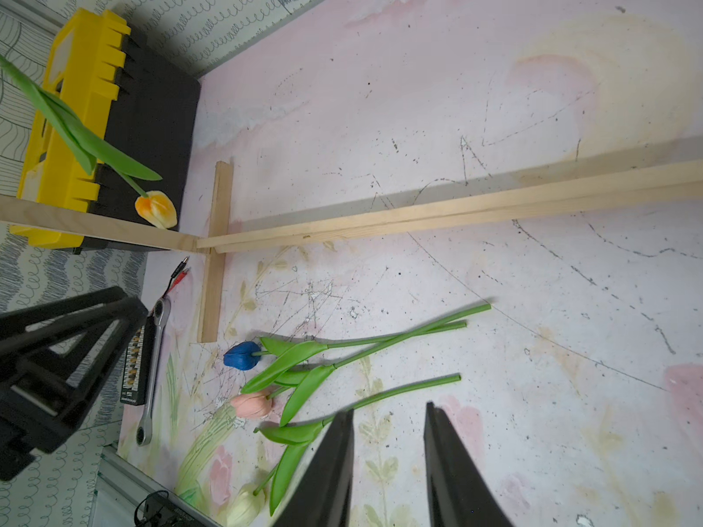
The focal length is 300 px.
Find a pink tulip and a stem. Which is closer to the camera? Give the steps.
Pink tulip: at (253, 407), depth ≈ 35.4 cm
Stem: at (422, 330), depth ≈ 28.7 cm
Comparison: 28.7 < 35.4
Closer to the camera: stem
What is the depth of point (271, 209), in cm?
43.7
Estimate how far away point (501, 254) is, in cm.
26.7
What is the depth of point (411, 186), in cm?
32.4
